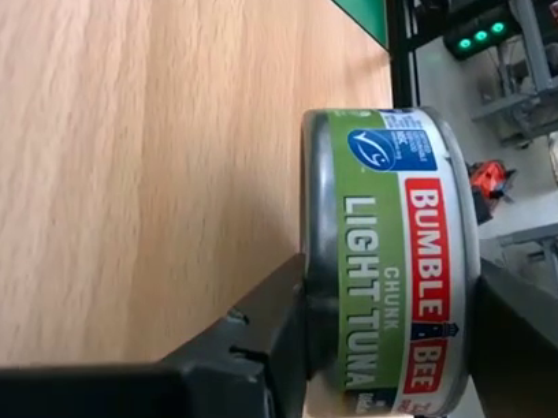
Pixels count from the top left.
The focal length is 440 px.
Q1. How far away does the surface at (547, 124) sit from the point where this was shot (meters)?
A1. roughly 3.012 meters

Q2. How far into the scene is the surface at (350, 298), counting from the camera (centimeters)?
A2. roughly 8.6 centimeters

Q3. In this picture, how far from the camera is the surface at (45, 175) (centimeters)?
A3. roughly 11.7 centimeters

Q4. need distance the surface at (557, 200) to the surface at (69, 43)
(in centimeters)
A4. roughly 429.7 centimeters

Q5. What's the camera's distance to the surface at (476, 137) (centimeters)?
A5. roughly 285.5 centimeters

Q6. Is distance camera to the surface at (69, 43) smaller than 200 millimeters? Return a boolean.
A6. true

